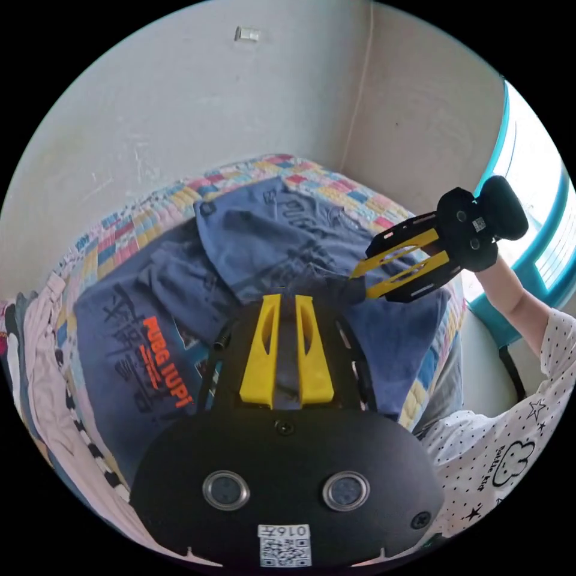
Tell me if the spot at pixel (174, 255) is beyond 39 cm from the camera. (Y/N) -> N
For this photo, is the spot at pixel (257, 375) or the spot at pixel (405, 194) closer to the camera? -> spot at pixel (257, 375)
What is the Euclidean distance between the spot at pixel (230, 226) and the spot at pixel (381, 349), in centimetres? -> 31.5
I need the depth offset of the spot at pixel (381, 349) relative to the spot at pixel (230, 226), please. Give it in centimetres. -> -9.7
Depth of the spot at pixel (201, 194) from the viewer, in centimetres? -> 38.5
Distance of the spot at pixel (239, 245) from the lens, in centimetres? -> 26.5
